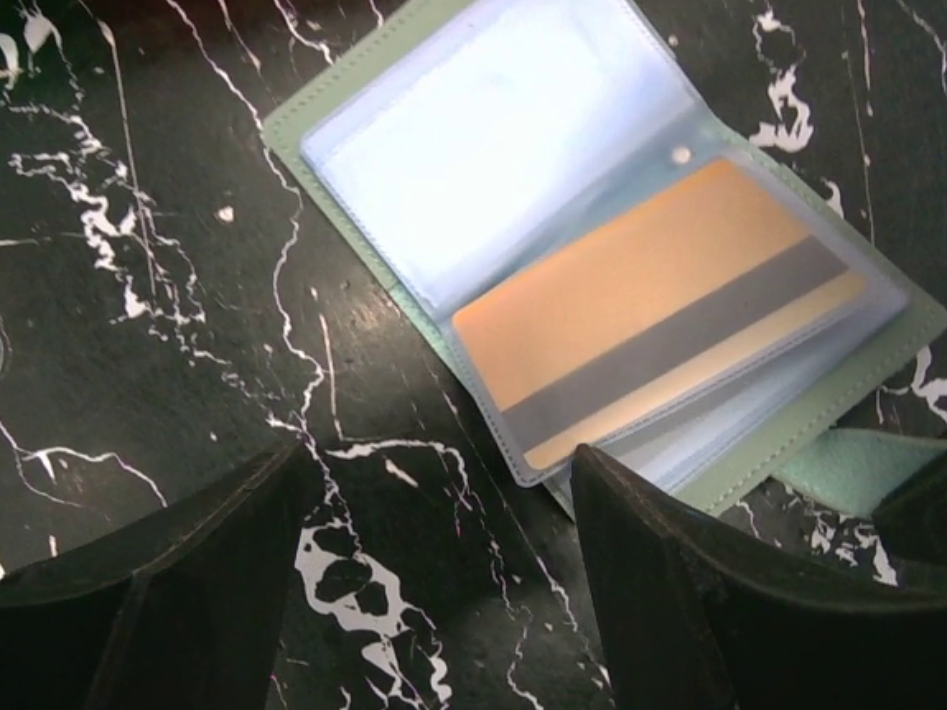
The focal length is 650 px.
Q: Which gripper side, right or left, should face the tan-orange credit card at (x=705, y=274) for a sideways push, as the camera sees it? Answer in JSON.
A: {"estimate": "right"}
Q: Would taping a card over the left half of the image leave the tan-orange credit card at (x=705, y=274) mostly uncovered? Answer in JSON.
A: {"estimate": "yes"}
Q: Sliding the card holder at (x=634, y=287) straight sideways out of the frame, which way is the longer trip, right or left? Answer in JSON.
A: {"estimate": "left"}
